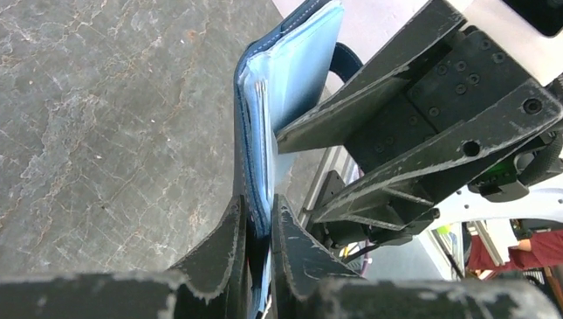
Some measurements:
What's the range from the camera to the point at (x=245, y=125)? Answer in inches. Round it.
Maybe 5 in.
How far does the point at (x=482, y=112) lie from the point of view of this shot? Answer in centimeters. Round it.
18 cm, roughly.
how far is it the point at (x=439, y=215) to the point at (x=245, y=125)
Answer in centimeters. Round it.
Close to 39 cm.
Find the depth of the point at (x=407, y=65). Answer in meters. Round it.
It's 0.20 m away.
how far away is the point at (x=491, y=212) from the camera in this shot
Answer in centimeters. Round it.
Roughly 45 cm from the viewpoint.
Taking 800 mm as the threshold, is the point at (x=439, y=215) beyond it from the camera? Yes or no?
No
